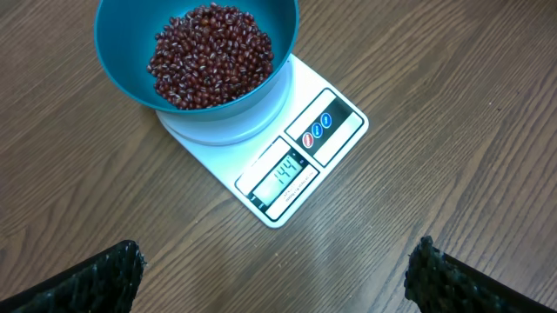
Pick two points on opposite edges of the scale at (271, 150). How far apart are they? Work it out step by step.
True size ≈ 14.9 cm
Edge pixels: (214, 174), (313, 71)
Size in the image = sqrt((313 - 214)^2 + (174 - 71)^2) = 143 px
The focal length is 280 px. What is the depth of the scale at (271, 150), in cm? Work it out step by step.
Depth = focal length * true size / size in the image = 280 * 14.9 / 143 = 29.2 cm
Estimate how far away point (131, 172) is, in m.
0.30
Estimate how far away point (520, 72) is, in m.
0.32
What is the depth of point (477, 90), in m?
0.32
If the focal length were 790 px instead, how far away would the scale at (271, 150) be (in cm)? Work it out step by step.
Depth = focal length * true size / size in the image = 790 * 14.9 / 143 = 82.3 cm
